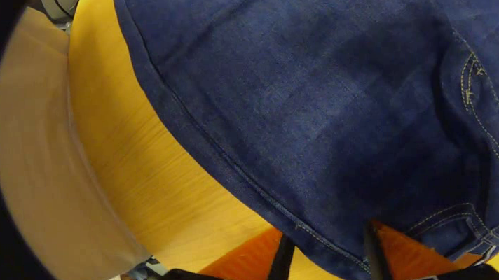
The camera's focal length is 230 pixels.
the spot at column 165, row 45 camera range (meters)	0.146
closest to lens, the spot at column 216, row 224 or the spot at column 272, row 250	spot at column 272, row 250
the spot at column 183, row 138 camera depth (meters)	0.148
